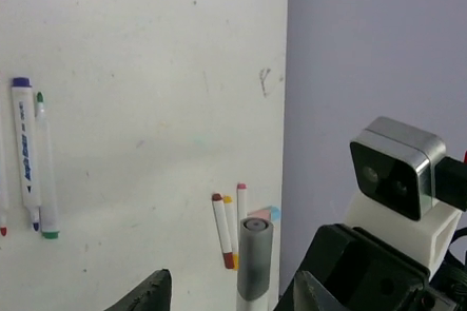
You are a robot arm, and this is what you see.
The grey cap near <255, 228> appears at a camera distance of six inches.
